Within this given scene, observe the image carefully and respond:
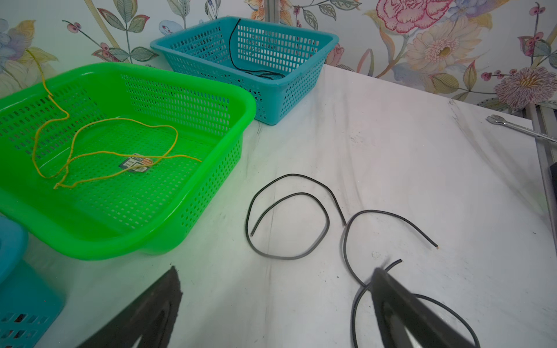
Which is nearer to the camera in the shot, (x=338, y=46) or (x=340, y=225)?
(x=340, y=225)

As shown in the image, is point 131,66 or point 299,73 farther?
point 131,66

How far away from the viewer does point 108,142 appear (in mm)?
366

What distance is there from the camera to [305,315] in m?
0.201

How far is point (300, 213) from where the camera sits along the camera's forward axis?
0.900 ft

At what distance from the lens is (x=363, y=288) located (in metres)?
0.214

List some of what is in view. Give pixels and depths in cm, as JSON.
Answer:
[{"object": "perforated blue basket", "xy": [272, 105], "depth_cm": 34.7}]

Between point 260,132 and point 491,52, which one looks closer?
point 260,132

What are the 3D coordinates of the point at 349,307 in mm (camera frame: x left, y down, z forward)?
(-78, 136, 205)

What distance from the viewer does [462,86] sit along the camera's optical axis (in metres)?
0.500

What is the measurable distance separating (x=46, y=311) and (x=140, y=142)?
25.1 centimetres

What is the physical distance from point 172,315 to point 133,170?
30.2 centimetres

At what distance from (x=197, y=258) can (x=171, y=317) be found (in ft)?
0.530

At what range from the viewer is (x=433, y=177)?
0.314 meters

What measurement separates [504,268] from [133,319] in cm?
35.8

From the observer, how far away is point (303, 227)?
0.857ft

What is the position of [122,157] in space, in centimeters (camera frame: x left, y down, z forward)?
(26.7, -2.0, 33.9)

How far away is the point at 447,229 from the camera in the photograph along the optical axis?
0.848ft
